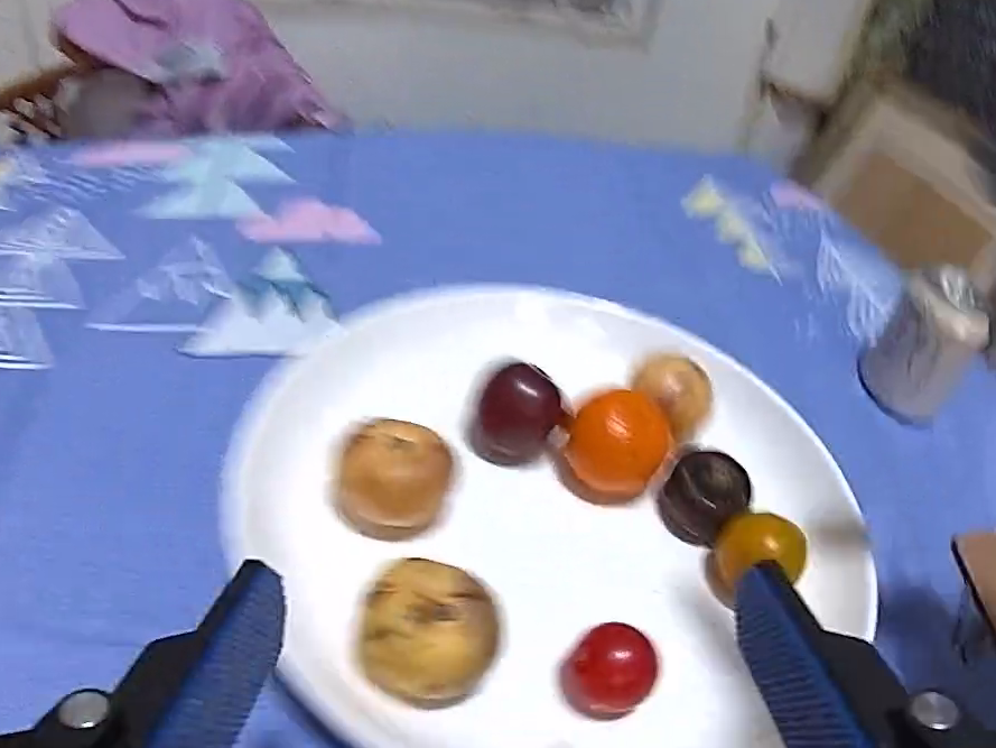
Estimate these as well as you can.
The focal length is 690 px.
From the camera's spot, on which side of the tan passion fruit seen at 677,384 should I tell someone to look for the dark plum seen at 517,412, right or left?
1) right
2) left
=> 2) left
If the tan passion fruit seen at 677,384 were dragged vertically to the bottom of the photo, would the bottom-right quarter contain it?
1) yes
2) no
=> 1) yes
